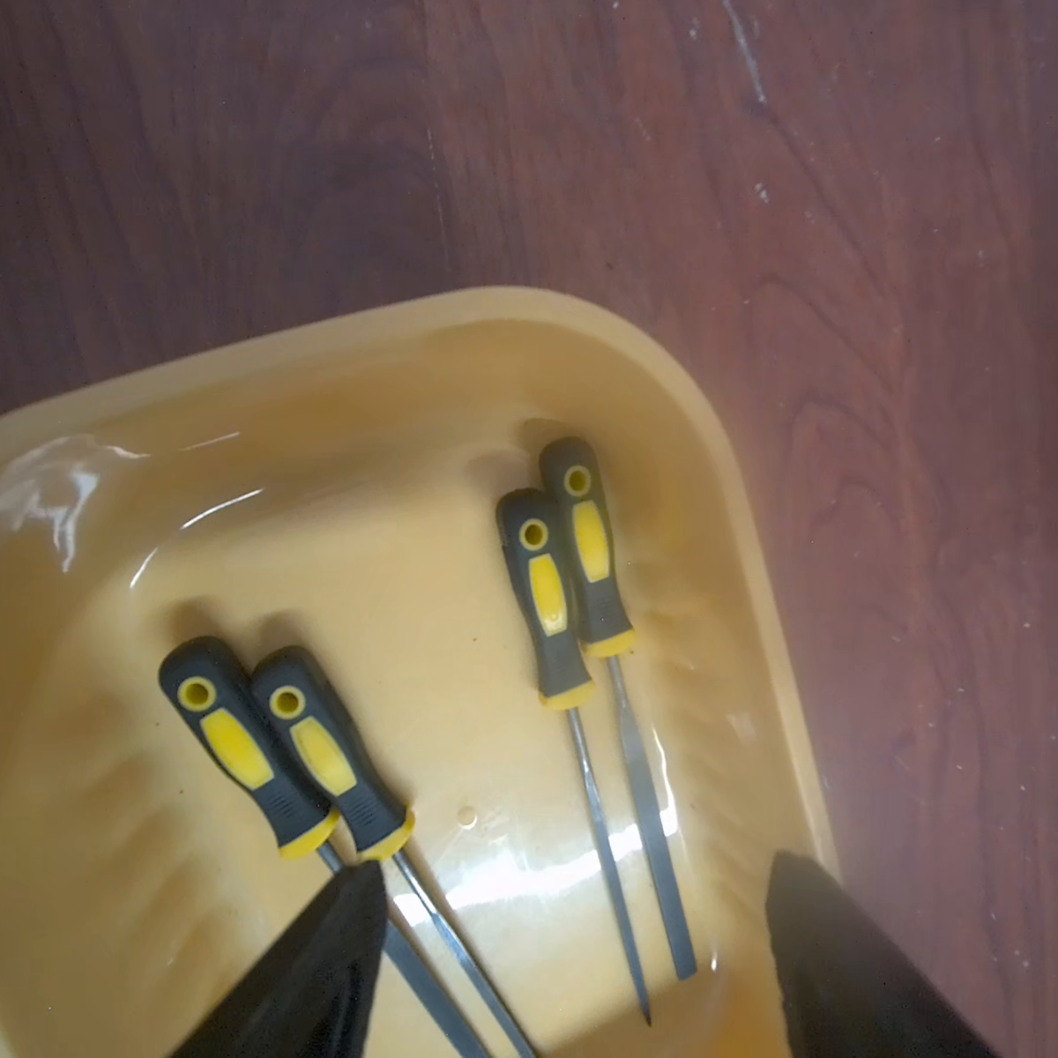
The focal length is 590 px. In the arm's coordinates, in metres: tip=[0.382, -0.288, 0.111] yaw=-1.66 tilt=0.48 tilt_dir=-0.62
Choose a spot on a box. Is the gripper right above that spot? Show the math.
Box: pixel (480, 306)
Spot straight below the gripper: (508, 695)
Error right in the image ≈ -0.012 m
Error up in the image ≈ 0.091 m
Image right, in the arm's axes = (cos(yaw), sin(yaw)) = (cos(-1.66), sin(-1.66)) = (-0.089, -0.996)
Image up, in the arm's axes = (-sin(yaw), cos(yaw)) = (0.996, -0.089)
Move = error right × image right + error up × image up = -0.012 × (-0.089, -0.996) + 0.091 × (0.996, -0.089) = (0.092, 0.004) m
Target = tip + move = (0.382, -0.288) + (0.092, 0.004) = (0.474, -0.284) m
Length of the move = √(0.092² + 0.004²) = 0.092 m
Lined up (within 0.02 m)? 0.092 ≥ 0.02, so no
